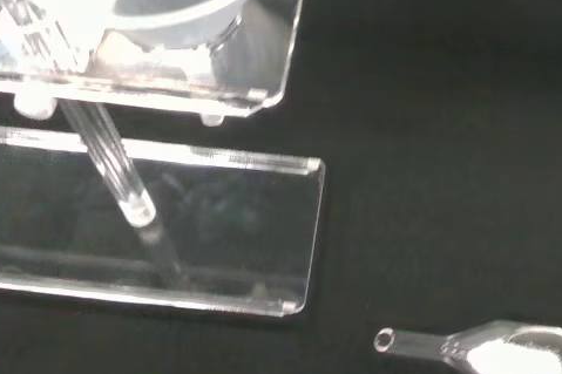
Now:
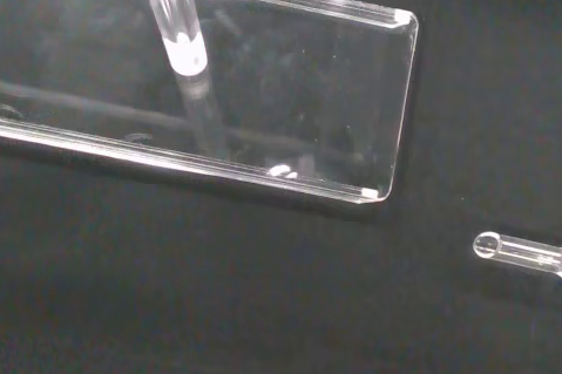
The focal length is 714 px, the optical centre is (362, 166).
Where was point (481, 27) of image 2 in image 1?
[378, 164]
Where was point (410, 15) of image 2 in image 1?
[319, 162]
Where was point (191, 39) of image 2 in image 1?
[139, 198]
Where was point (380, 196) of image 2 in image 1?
[297, 308]
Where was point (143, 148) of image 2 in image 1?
[106, 286]
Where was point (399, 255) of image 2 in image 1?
[315, 355]
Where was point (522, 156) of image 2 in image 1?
[416, 265]
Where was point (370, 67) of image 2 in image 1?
[288, 204]
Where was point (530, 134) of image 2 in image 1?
[422, 246]
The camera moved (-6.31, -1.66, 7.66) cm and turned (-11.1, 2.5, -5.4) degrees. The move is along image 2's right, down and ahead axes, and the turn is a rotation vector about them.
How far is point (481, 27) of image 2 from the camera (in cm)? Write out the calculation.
Same point in image 1: (378, 164)
Lens distortion: small
With the camera's turn undone = (378, 164) rotated by (11.1, -2.5, 5.4) degrees = (354, 24)
Shift in x = 354 - 481 = -127 px
Pixels from centre = 354 - 362 = -8 px
Depth = (focal length × move right - pixels from centre × move ahead) / shift = (714 × (-6.31) - (-8) × 7.66) / (-127) = (-4505.34 - (-61.28)) / (-127) = -4444.06 / (-127) = 35.0 cm
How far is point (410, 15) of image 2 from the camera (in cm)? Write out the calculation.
Same point in image 1: (319, 162)
Lens distortion: small
With the camera's turn undone = (319, 162) rotated by (11.1, -2.5, 5.4) degrees = (294, 16)
Shift in x = 294 - 410 = -116 px
Pixels from centre = 294 - 362 = -68 px
Depth = (focal length × move right - pixels from centre × move ahead) / shift = (714 × (-6.31) - (-68) × 7.66) / (-116) = (-4505.34 - (-520.88)) / (-116) = -3984.46 / (-116) = 34.3 cm
